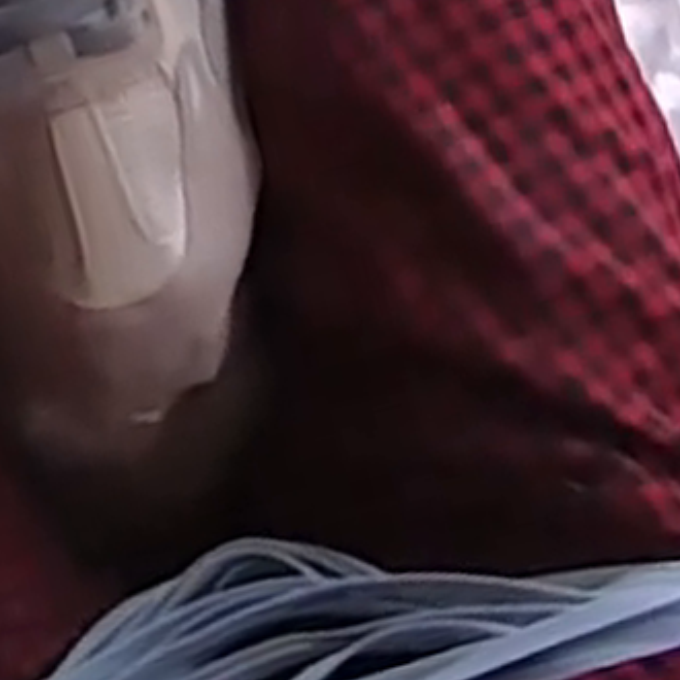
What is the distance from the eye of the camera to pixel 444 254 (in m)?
0.436

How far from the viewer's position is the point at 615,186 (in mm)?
449

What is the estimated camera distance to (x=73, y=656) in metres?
0.445

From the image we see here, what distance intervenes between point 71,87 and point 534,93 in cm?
12.4

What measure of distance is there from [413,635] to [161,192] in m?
0.135

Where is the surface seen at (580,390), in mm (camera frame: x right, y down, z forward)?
(63, 13, 432)

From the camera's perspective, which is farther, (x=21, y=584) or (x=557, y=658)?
(x=21, y=584)

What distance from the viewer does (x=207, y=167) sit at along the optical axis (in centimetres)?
45.3

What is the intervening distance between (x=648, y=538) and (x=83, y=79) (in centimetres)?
19.0

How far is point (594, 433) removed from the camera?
0.433 m

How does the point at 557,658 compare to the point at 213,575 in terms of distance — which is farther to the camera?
the point at 213,575

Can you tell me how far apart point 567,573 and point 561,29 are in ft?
0.483

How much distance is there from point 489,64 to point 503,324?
0.230ft

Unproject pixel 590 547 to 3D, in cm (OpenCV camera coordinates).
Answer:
(6.5, 5.4, 43.1)

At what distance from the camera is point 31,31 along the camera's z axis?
1.367ft

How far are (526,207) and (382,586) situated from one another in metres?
0.109

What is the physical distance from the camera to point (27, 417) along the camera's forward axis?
489 millimetres

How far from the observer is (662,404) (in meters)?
0.446

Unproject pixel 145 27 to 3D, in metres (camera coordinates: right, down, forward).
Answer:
(-0.051, -0.082, 0.427)

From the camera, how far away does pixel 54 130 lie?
42.3 cm
